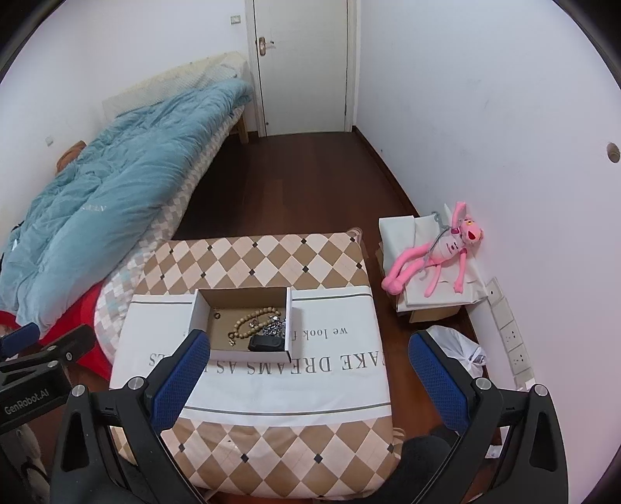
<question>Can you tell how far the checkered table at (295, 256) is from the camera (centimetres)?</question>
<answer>55.3 cm</answer>
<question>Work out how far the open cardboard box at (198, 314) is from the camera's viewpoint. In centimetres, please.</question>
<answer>40.9 cm</answer>
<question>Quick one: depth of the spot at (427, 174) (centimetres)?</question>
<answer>101.8 cm</answer>
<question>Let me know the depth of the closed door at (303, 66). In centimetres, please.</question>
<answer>157.9 cm</answer>
